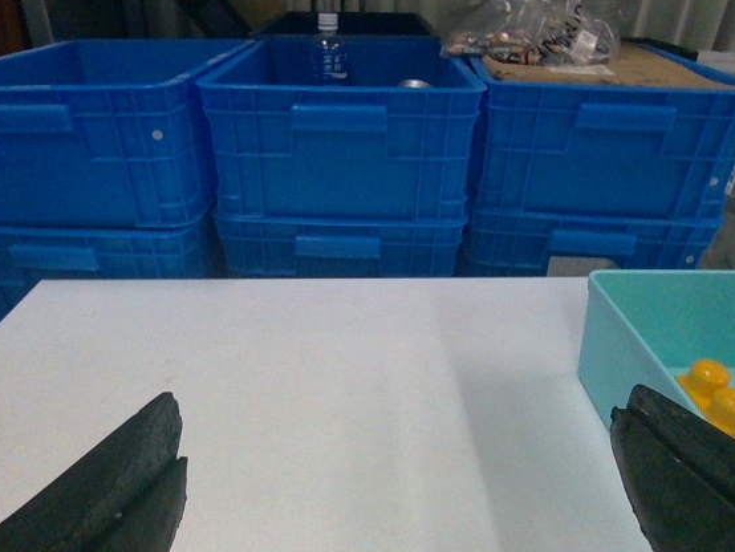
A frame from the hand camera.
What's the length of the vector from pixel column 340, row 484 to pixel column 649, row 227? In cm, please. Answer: 51.9
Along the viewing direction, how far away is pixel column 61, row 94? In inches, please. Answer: 20.8
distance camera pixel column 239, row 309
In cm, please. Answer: 56.9
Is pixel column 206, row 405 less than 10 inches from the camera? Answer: no
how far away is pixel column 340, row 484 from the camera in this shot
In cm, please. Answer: 37.9
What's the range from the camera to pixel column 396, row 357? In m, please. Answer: 0.505
